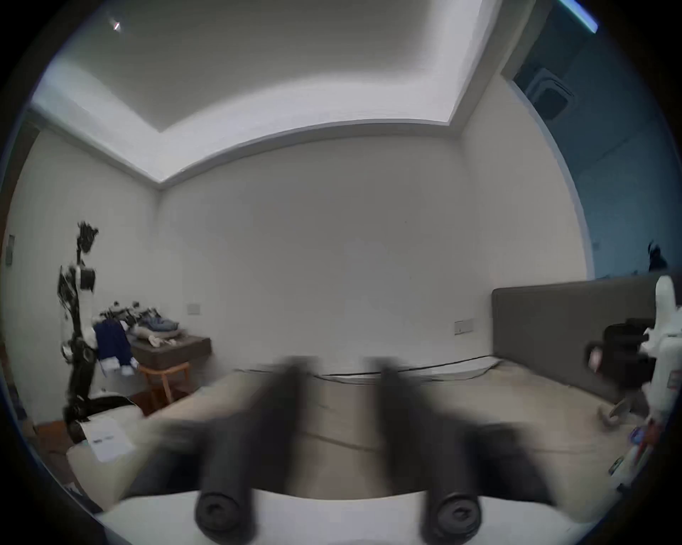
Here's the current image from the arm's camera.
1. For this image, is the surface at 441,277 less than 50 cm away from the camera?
no
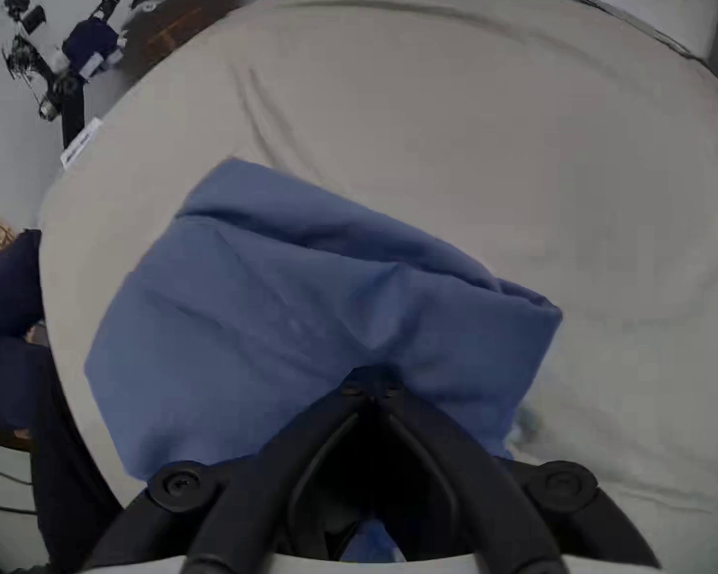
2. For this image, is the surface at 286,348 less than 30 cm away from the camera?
yes
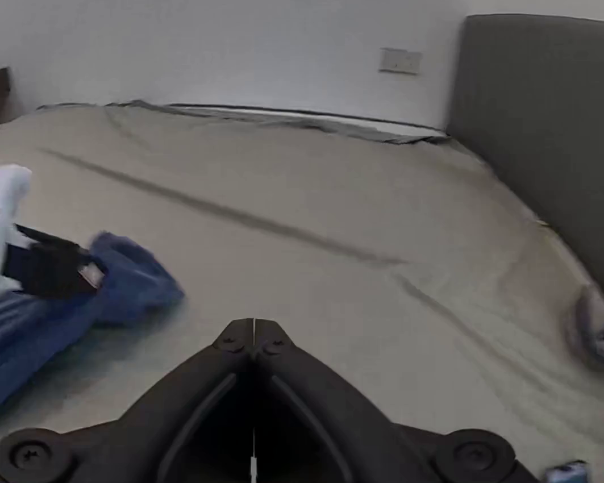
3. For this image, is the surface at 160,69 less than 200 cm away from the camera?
yes
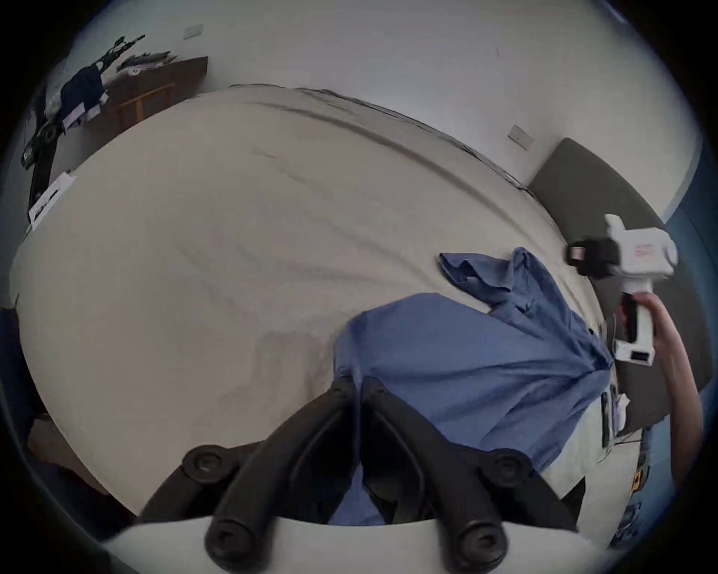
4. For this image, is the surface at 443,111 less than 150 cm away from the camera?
yes
